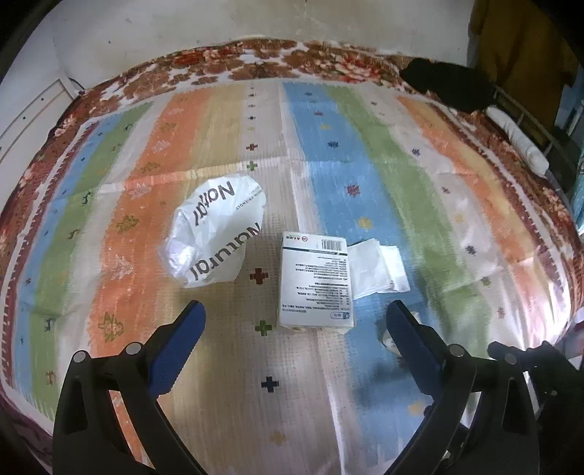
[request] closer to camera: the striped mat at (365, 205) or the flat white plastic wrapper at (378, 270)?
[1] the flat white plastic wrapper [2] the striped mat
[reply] 1
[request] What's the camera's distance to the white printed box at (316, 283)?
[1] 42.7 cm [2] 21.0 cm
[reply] 2
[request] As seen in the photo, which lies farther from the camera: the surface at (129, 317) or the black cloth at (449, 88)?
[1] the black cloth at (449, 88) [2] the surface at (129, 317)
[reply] 1
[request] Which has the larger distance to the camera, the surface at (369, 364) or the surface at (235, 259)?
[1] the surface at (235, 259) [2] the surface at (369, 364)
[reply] 1
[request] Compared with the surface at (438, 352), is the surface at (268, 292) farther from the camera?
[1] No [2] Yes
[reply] 2
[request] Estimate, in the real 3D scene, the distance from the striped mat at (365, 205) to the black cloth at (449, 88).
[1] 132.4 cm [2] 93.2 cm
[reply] 2
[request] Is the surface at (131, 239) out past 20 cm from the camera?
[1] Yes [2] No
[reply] 1
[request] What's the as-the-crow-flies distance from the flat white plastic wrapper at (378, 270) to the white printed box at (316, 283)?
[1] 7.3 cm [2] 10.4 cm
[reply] 1
